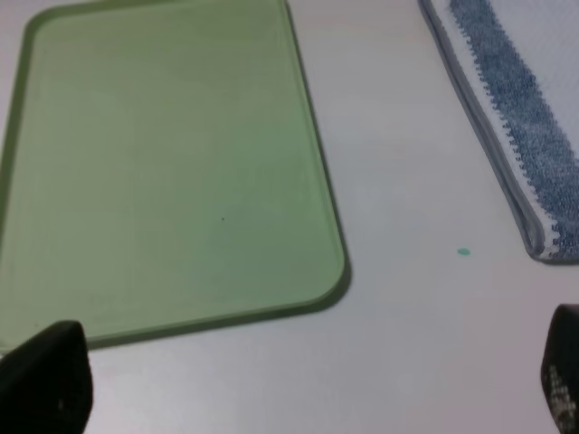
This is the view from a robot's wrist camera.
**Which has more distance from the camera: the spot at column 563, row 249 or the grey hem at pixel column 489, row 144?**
The grey hem at pixel column 489, row 144.

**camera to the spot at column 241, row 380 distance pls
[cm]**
About 36.3cm.

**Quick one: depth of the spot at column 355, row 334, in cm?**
About 37.5cm.

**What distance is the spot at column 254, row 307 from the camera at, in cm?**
About 38.9cm.

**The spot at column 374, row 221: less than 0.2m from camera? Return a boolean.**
False

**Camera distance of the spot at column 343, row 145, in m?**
About 0.473m.

